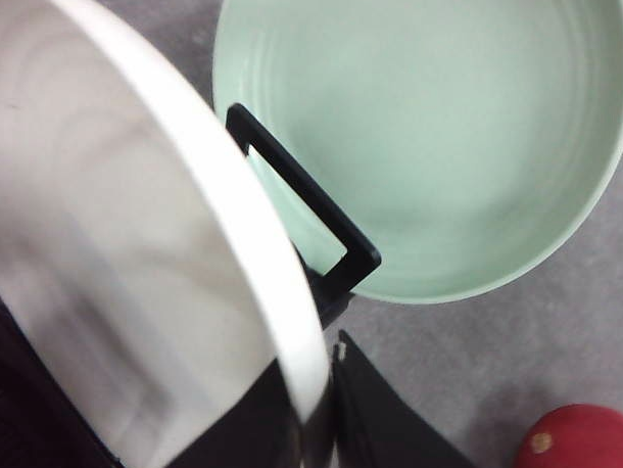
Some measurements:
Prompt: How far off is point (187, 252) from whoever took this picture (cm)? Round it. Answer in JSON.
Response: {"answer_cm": 14}

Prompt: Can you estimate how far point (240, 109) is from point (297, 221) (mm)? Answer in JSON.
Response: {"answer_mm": 70}

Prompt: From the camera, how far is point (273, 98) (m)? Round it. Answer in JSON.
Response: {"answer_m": 0.27}

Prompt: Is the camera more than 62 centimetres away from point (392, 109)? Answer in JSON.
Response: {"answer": false}

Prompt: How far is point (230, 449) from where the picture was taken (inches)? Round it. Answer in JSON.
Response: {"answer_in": 3}

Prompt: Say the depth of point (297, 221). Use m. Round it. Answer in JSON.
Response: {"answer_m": 0.27}

